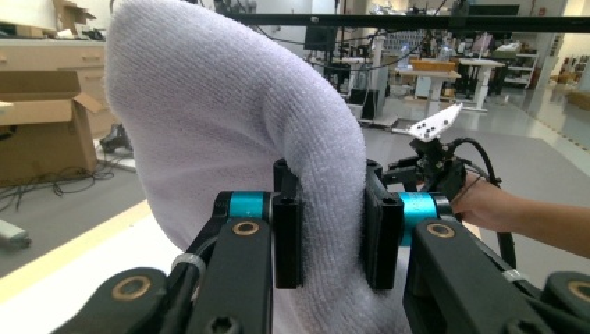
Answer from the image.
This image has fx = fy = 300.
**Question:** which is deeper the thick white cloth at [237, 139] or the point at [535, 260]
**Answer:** the point at [535, 260]

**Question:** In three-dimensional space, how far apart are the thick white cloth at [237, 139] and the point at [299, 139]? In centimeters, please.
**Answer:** ~2.9 cm

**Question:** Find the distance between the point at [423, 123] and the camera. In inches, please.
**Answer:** ~16.0 in

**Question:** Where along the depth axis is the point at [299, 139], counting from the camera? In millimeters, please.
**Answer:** ~85 mm

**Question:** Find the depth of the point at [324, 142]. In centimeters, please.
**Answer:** ~8.4 cm

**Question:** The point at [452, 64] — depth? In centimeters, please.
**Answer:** ~300.7 cm

